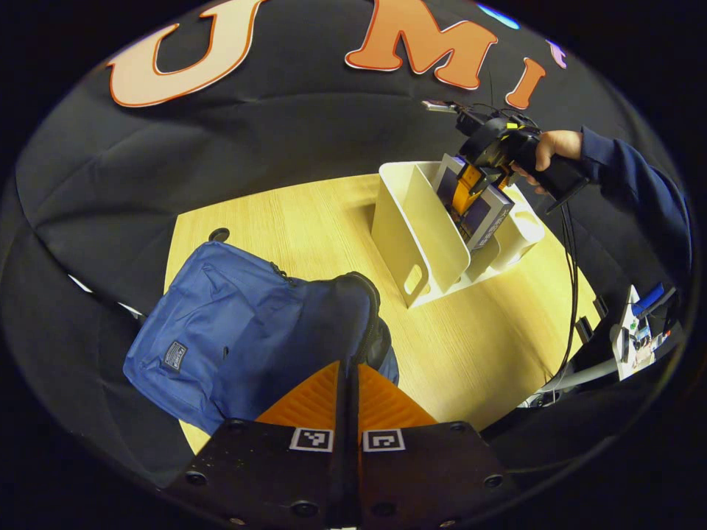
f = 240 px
<question>Nearer to camera: the point at (396, 434), or the point at (518, 347)?
(1) the point at (396, 434) (2) the point at (518, 347)</question>
<answer>(1)</answer>
<question>From the camera, how far is the point at (376, 168)?
(1) 129 cm (2) 17 cm (3) 34 cm (4) 66 cm</question>
<answer>(4)</answer>
<question>Where along the depth axis is the point at (181, 252), counting from the camera?
(1) 12 cm (2) 49 cm (3) 6 cm (4) 24 cm</question>
<answer>(2)</answer>
<question>camera to the point at (393, 224) distance pls
(1) 17 cm (2) 67 cm (3) 42 cm (4) 26 cm</question>
<answer>(3)</answer>
<question>Would you say the point at (305, 197) is behind the point at (387, 189), depth-wise, from the camera's view?
(1) Yes (2) No</question>
<answer>(1)</answer>
